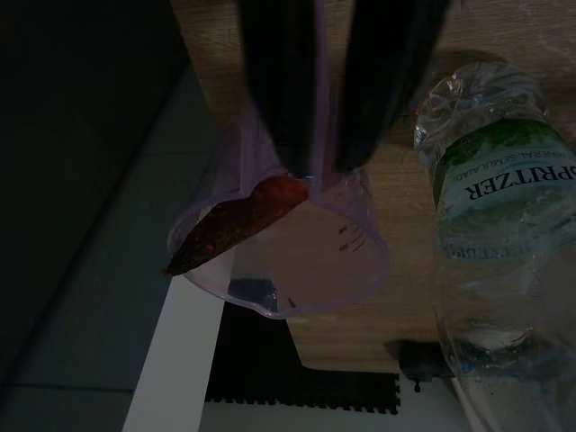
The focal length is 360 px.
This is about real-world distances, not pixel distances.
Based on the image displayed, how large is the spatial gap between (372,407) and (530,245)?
933 millimetres

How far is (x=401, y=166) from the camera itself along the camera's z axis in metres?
0.237

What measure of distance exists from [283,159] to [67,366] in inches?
10.97

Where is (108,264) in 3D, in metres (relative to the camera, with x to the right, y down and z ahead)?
(-0.162, 0.038, 0.323)

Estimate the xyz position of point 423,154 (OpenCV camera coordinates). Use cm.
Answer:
(7.4, -3.7, 19.3)

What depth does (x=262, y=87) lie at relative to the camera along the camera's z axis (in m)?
0.071

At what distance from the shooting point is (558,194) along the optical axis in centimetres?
12.0

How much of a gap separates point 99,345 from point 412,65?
0.305 metres

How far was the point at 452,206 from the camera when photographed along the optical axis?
0.145 m

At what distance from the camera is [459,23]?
0.169m

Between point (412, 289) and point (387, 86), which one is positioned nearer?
point (387, 86)

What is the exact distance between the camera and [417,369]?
0.435 m

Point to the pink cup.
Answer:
(298, 261)

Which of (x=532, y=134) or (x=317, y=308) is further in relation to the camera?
(x=317, y=308)

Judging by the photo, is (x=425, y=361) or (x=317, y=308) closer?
(x=317, y=308)

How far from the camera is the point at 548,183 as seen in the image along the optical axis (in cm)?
12.4

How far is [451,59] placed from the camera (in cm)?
18.1

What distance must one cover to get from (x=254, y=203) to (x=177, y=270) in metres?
0.048
